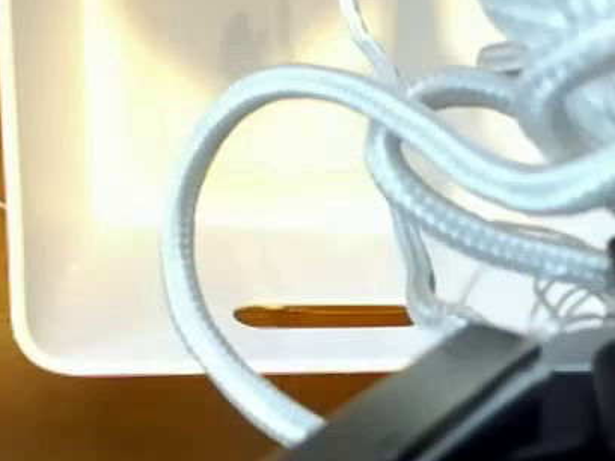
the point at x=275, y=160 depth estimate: 66.4 cm
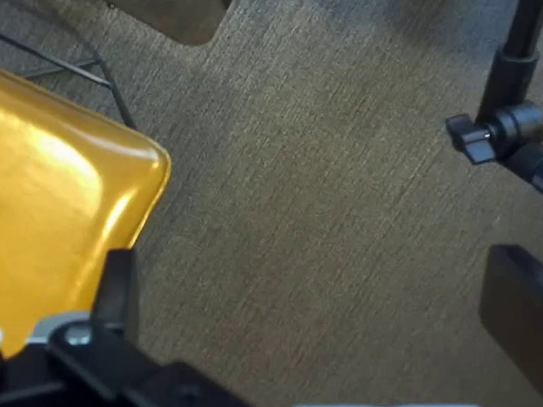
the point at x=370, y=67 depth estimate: 150.4 cm
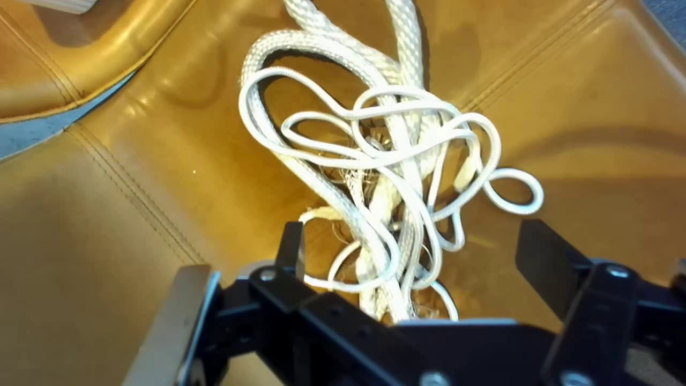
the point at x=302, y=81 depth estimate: 32.5 cm
